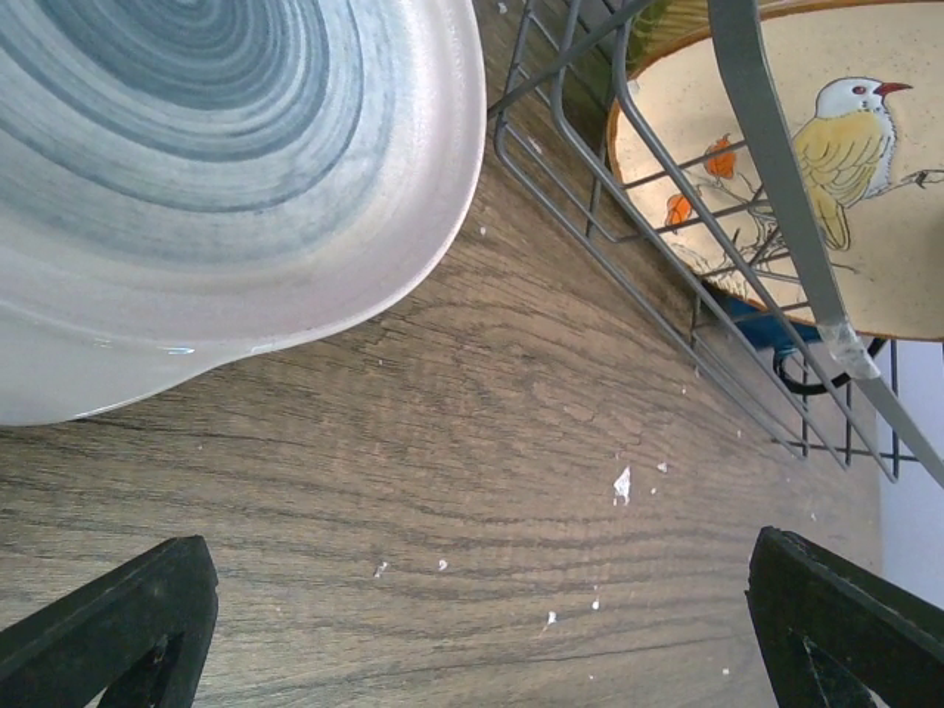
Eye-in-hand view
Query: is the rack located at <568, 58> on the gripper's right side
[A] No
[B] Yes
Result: B
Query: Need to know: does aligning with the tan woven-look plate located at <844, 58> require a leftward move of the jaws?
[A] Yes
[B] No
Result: B
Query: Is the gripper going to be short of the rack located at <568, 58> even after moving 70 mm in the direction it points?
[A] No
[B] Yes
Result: B
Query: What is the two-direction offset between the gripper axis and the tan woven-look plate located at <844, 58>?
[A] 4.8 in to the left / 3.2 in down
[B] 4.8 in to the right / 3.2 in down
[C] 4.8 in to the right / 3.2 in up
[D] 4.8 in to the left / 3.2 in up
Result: C
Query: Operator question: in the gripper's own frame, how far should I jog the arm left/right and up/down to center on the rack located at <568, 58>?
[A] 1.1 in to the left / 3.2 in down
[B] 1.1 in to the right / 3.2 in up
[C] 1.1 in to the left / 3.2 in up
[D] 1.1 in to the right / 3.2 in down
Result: B
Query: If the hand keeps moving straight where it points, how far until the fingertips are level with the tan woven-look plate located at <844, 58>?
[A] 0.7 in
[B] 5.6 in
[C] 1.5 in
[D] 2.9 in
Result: B
